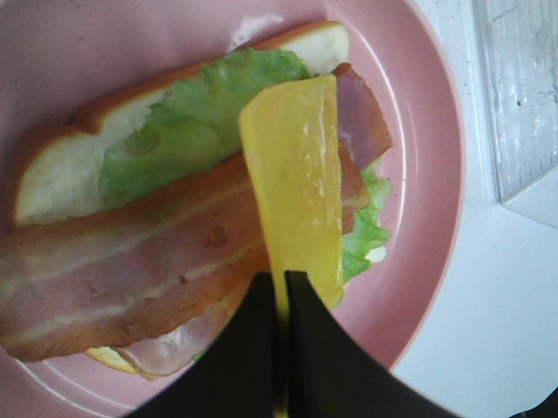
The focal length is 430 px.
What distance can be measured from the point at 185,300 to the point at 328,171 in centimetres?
6.4

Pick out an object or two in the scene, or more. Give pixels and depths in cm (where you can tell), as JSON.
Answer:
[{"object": "cheese", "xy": [296, 184]}, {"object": "bread slice", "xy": [51, 174], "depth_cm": 12.3}]

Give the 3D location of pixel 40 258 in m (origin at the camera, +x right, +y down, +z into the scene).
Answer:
(-0.068, 0.020, 0.125)

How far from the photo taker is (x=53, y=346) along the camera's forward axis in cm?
13.3

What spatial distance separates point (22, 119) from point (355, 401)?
4.79 inches

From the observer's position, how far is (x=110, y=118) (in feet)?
0.422

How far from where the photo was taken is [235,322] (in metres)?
0.090

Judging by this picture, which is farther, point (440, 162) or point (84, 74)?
point (440, 162)

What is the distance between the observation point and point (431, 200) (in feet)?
0.692

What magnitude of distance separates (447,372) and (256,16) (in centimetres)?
25.7

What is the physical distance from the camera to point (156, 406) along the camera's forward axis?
0.062 metres

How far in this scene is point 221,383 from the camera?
68 mm

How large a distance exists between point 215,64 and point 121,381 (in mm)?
120

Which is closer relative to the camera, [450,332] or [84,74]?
[84,74]

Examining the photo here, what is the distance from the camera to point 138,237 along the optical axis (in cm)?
13.0

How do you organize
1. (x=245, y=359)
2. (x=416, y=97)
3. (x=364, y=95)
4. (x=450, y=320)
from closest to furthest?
(x=245, y=359)
(x=364, y=95)
(x=416, y=97)
(x=450, y=320)

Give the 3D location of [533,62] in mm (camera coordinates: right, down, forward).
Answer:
(151, -75, 256)

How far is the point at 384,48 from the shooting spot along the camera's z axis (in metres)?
0.183
